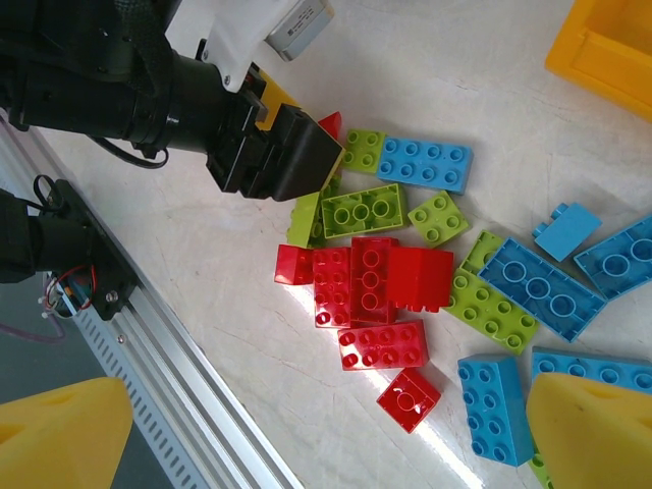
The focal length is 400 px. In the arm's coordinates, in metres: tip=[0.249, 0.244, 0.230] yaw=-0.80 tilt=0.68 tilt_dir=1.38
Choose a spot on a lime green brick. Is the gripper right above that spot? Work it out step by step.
Lime green brick: at (481, 306)
Where the gripper would land: (451, 316)
Offset right in the image ≈ 0.020 m
Offset up in the image ≈ 0.007 m
Image right, in the arm's axes = (cos(yaw), sin(yaw)) = (cos(-0.80), sin(-0.80)) = (0.697, -0.717)
Image up, in the arm's axes = (-sin(yaw), cos(yaw)) = (0.717, 0.697)
Move = offset right * image right + offset up * image up = 0.020 * (0.697, -0.717) + 0.007 * (0.717, 0.697) = (0.019, -0.009) m
Goal = tip + move = (0.249, 0.244) + (0.019, -0.009) = (0.268, 0.235) m
Length of the move = sqrt(0.019^2 + (-0.009)^2) = 0.021 m
Lined up (within 0.02 m)? 0.021 >= 0.02, so no
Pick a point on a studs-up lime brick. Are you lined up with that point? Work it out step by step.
Studs-up lime brick: at (438, 219)
Where the gripper would land: (451, 316)
Offset right in the image ≈ -0.005 m
Offset up in the image ≈ 0.068 m
Image right, in the arm's axes = (cos(yaw), sin(yaw)) = (cos(-0.80), sin(-0.80)) = (0.697, -0.717)
Image up, in the arm's axes = (-sin(yaw), cos(yaw)) = (0.717, 0.697)
Move = offset right * image right + offset up * image up = -0.005 * (0.697, -0.717) + 0.068 * (0.717, 0.697) = (0.045, 0.051) m
Goal = tip + move = (0.249, 0.244) + (0.045, 0.051) = (0.294, 0.295) m
Length of the move = sqrt(0.045^2 + 0.051^2) = 0.068 m
Lined up (within 0.02 m)? 0.068 >= 0.02, so no
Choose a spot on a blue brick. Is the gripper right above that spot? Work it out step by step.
Blue brick: at (517, 272)
Where the gripper would land: (451, 316)
Offset right in the image ≈ 0.043 m
Offset up in the image ≈ 0.030 m
Image right, in the arm's axes = (cos(yaw), sin(yaw)) = (cos(-0.80), sin(-0.80)) = (0.697, -0.717)
Image up, in the arm's axes = (-sin(yaw), cos(yaw)) = (0.717, 0.697)
Move = offset right * image right + offset up * image up = 0.043 * (0.697, -0.717) + 0.030 * (0.717, 0.697) = (0.051, -0.010) m
Goal = tip + move = (0.249, 0.244) + (0.051, -0.010) = (0.300, 0.234) m
Length of the move = sqrt(0.051^2 + (-0.010)^2) = 0.052 m
Lined up (within 0.02 m)? 0.052 >= 0.02, so no
